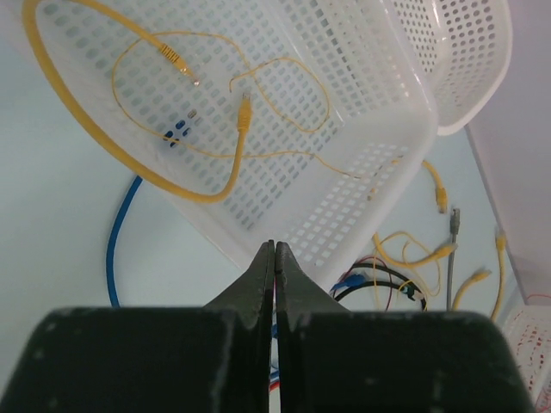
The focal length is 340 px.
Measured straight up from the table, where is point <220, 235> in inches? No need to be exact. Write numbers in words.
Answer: Four inches.
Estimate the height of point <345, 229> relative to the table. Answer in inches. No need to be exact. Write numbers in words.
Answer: Three inches.
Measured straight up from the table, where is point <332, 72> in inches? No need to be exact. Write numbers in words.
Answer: One inch.
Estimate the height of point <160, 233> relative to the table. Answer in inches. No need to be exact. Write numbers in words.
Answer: Zero inches.
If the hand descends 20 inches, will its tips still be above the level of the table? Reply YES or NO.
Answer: NO.
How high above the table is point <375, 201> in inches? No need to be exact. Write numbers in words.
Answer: Four inches.
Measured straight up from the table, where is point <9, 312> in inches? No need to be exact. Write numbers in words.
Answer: Zero inches.
